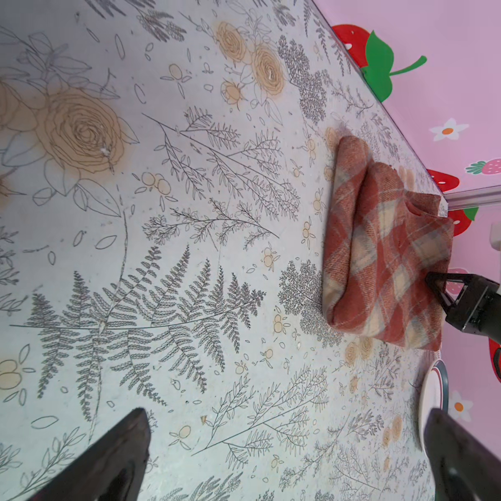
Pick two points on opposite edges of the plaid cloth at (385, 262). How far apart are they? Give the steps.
Actual span ~ 20.0 cm
Opposite edges: (377, 337), (395, 172)
Span in pixels = sqrt((395 - 377)**2 + (337 - 172)**2) = 166 px
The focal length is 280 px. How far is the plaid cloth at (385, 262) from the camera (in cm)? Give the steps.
Depth = focal length * actual span / span in pixels = 280 * 20.0 / 166 = 33.7 cm
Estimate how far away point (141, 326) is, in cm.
17.9
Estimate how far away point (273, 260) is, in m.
0.26
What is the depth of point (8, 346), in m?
0.14
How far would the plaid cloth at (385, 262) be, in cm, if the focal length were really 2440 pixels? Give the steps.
Depth = focal length * actual span / span in pixels = 2440 * 20.0 / 166 = 294.0 cm
